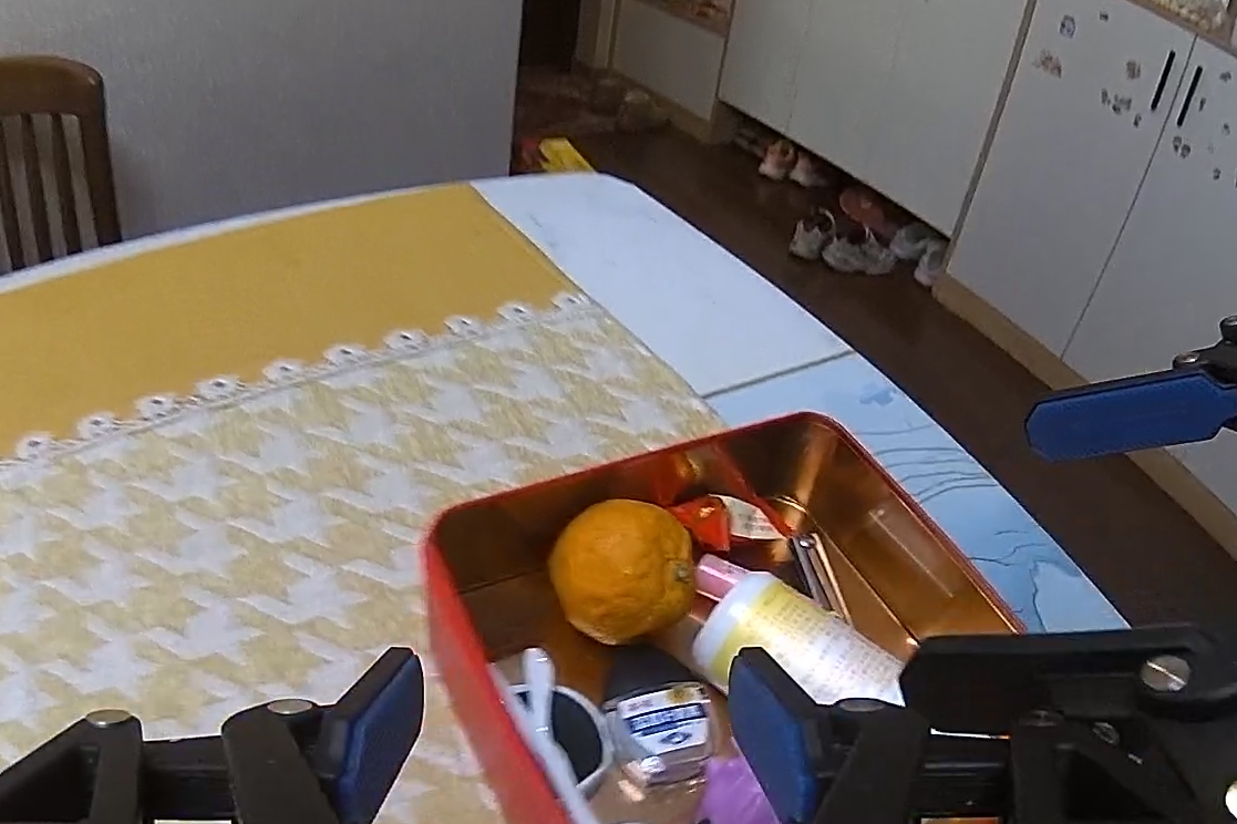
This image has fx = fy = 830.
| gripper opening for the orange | 5.1 cm |
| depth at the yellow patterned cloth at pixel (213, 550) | 33.3 cm |
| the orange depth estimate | 28.2 cm |
